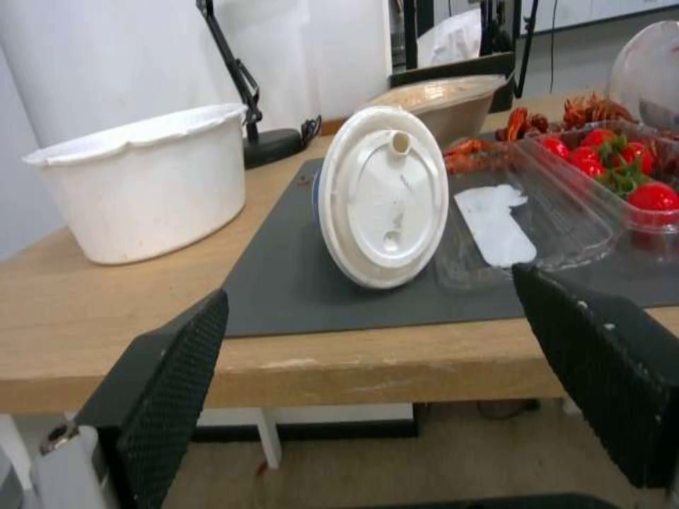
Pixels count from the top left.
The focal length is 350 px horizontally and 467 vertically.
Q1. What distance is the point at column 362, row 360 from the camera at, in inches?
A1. About 7.9 inches from the camera.

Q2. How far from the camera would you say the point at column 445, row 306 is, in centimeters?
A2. It's roughly 22.0 centimeters from the lens.

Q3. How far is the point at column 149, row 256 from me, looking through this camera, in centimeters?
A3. I'd estimate 36.3 centimeters.

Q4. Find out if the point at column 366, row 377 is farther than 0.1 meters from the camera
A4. yes

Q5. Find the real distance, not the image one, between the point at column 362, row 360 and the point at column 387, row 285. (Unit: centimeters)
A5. Best guess: 5.0 centimeters.

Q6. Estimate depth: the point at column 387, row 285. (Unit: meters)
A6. The camera is 0.236 meters from the point at column 387, row 285.

